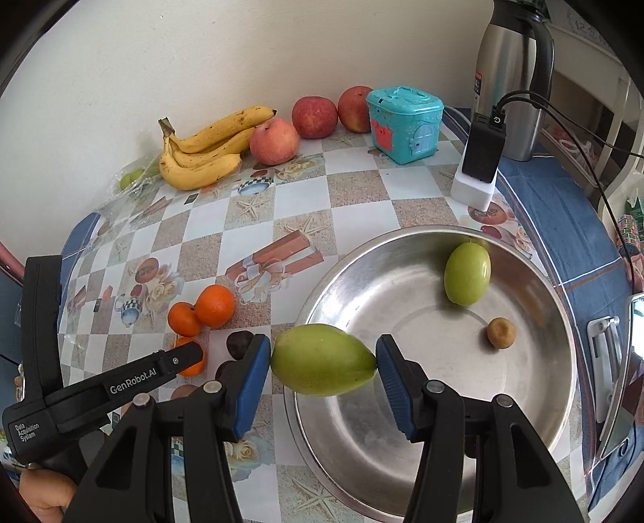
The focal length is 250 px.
quick q: the spot at pixel [333, 216] under 400 millimetres from the cam? Write 1 for yes and 0 for no.

1

What's the distance to the spot at pixel [299, 217] from the camera position?

264 millimetres

Which is the closer of the two, the spot at pixel [434, 362] or the spot at pixel [450, 156]?

the spot at pixel [434, 362]

How far from the camera would you say the spot at pixel [399, 462] is?

136 millimetres

What's the z-distance of the spot at pixel [149, 196] from the camera?

389 millimetres

Estimate the real-world distance between the spot at pixel [333, 216] and the spot at pixel [399, 462].

236 millimetres

Distance from the spot at pixel [299, 217] to the spot at pixel [434, 362]?

197 millimetres

